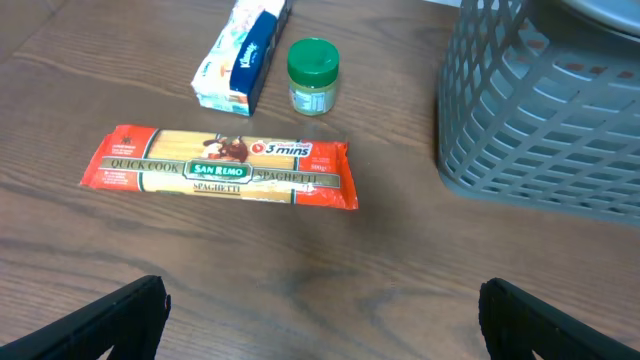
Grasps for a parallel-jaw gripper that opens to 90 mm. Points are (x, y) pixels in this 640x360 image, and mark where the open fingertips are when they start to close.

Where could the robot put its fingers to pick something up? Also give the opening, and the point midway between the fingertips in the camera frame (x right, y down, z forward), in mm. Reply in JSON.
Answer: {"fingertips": [[280, 71], [344, 75]], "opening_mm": 84, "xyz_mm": [-14, -141, 428]}

